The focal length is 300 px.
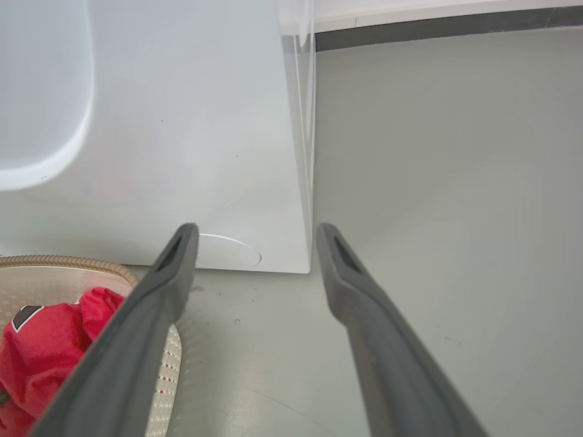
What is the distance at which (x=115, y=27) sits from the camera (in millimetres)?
133

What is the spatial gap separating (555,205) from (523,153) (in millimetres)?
100

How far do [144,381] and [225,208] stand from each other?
8.63 inches

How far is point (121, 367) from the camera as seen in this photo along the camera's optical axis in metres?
0.058

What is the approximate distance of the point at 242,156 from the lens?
0.701ft

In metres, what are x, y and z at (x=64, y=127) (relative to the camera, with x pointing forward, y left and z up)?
(0.216, 0.183, 0.074)

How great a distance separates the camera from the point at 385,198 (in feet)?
1.634

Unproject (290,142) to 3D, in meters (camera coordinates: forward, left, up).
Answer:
(0.202, 0.001, 0.051)

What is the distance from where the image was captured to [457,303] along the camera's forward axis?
40.4cm

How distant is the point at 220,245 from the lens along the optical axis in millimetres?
349

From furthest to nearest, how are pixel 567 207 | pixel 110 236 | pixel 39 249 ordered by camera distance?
pixel 567 207 > pixel 39 249 > pixel 110 236

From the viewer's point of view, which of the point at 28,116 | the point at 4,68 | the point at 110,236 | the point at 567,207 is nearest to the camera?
the point at 4,68

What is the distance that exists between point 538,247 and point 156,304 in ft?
1.678

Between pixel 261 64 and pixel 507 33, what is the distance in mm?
789

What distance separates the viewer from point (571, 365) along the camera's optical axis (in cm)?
35.6

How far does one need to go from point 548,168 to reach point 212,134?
541mm

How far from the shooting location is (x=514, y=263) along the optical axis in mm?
424

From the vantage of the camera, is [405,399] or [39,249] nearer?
[405,399]

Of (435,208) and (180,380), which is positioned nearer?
(180,380)

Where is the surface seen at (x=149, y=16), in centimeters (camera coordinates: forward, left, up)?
(13.0, 6.7, 9.6)

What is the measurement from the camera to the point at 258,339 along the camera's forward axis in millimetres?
400

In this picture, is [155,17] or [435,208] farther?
[435,208]

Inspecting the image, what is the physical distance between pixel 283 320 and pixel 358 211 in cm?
20.7
